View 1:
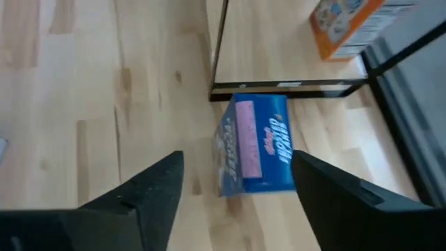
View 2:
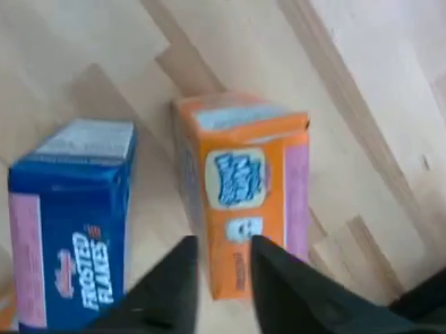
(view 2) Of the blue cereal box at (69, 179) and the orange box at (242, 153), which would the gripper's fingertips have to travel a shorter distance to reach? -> the orange box
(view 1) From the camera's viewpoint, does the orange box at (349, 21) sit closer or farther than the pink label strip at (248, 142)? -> farther
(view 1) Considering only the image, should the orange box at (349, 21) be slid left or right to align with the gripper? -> left
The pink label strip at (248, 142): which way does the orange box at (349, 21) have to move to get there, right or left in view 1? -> left
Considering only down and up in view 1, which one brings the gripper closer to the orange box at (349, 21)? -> up
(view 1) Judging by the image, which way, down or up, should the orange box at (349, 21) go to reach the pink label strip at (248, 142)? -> down
